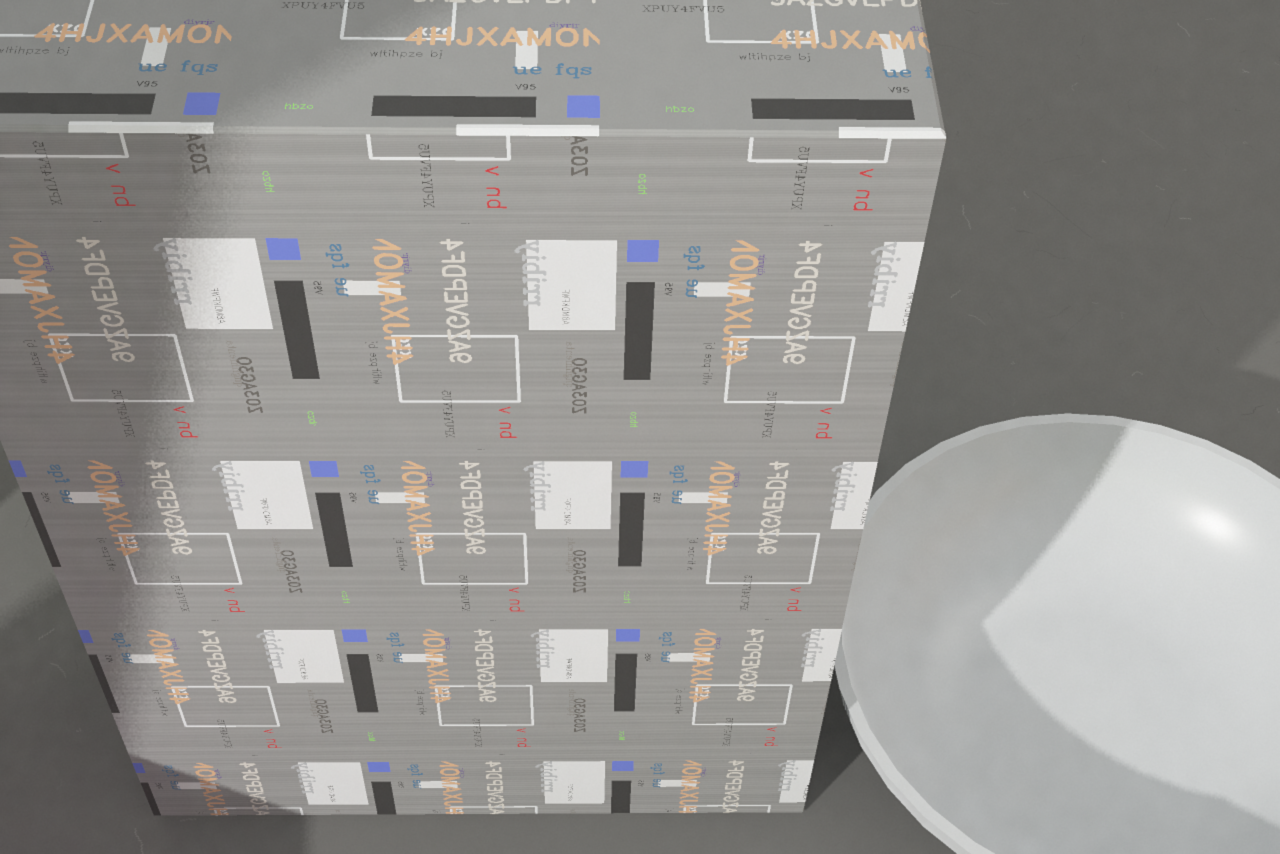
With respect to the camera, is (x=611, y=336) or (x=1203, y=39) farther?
(x=1203, y=39)

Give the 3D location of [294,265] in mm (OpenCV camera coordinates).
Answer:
(-57, -26, 290)

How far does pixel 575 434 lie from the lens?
0.325m

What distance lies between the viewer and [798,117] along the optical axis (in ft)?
0.892

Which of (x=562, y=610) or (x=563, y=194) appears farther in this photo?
(x=562, y=610)

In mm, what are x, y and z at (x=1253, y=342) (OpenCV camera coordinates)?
(192, -26, 552)

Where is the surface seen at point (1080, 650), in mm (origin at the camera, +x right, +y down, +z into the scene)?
(118, 60, 474)

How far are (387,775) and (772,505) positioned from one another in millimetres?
138

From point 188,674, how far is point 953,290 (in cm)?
28.2

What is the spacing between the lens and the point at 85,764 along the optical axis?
449mm

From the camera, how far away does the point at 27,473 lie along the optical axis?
33.1 centimetres

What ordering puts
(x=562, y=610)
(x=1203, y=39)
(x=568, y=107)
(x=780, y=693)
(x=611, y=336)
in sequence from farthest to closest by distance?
(x=1203, y=39) > (x=780, y=693) > (x=562, y=610) > (x=611, y=336) > (x=568, y=107)

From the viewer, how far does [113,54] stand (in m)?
0.277

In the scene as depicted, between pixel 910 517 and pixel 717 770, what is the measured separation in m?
0.093

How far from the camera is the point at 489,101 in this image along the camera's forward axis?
0.272m

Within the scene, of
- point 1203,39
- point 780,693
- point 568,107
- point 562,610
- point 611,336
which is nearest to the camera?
point 568,107

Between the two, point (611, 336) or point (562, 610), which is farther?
point (562, 610)

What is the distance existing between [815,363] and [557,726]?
0.448 feet

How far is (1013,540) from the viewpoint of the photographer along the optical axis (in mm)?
488

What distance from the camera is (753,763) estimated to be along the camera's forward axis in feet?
1.394

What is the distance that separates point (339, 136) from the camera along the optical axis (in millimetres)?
268

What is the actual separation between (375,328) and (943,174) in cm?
33.6

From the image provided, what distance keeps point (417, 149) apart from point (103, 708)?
0.806 ft
